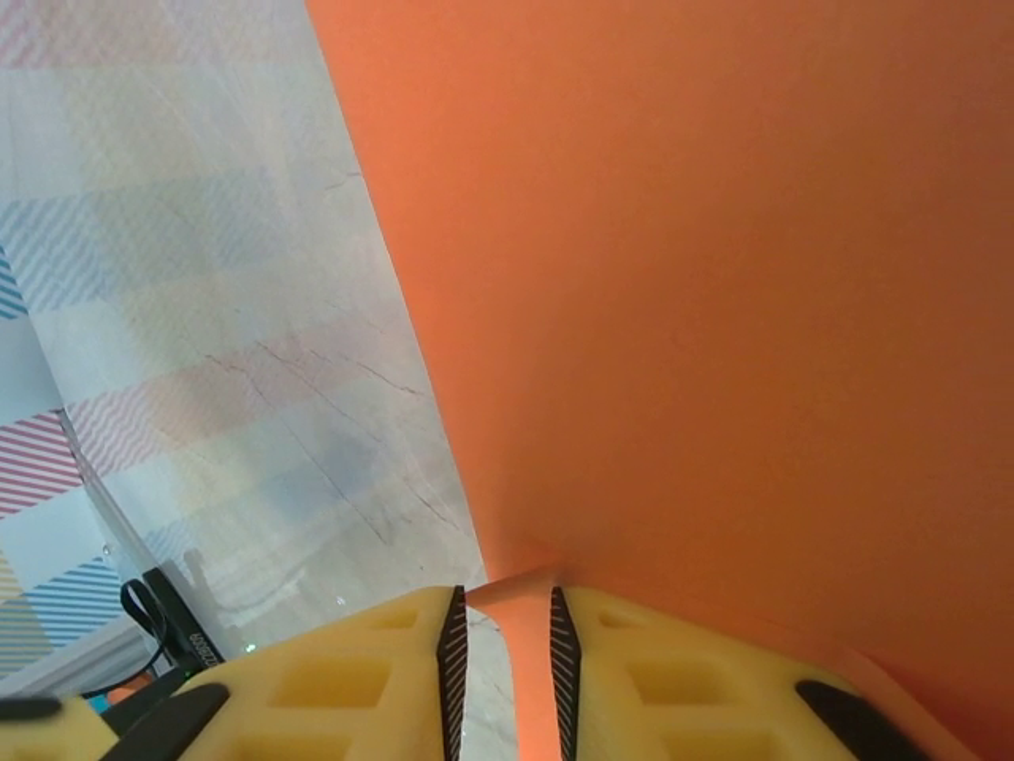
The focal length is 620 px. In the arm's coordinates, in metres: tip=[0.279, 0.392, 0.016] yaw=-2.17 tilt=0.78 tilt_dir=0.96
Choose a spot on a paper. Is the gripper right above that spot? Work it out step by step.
Paper: at (713, 286)
Spot straight below the gripper: (528, 602)
Offset right in the image ≈ 0.022 m
Offset up in the image ≈ 0.055 m
Image right, in the arm's axes = (cos(yaw), sin(yaw)) = (cos(-2.17), sin(-2.17)) = (-0.564, -0.826)
Image up, in the arm's axes = (-sin(yaw), cos(yaw)) = (0.826, -0.564)
Move = offset right × image right + offset up × image up = 0.022 × (-0.564, -0.826) + 0.055 × (0.826, -0.564) = (0.033, -0.049) m
Target = tip + move = (0.279, 0.392) + (0.033, -0.049) = (0.312, 0.343) m
Distance to move = √(0.033² + (-0.049)²) = 0.059 m
Lined up (within 0.02 m)? 0.059 ≥ 0.02, so no
